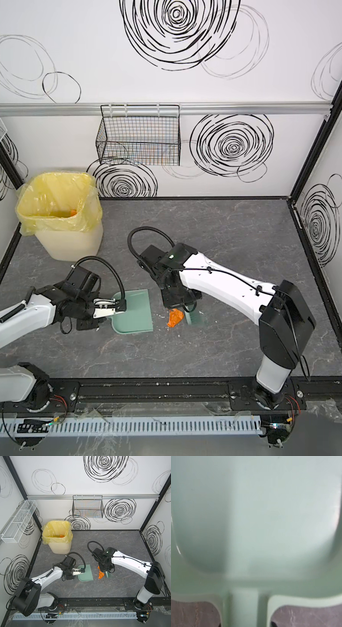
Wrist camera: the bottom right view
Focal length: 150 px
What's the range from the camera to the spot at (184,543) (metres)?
About 0.114 m

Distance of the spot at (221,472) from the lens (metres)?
About 0.107 m

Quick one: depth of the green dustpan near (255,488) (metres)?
About 0.105 m

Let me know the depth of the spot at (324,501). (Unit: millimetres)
About 100 mm

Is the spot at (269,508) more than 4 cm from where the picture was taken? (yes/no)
Yes

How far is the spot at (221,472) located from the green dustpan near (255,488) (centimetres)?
About 2.7 cm

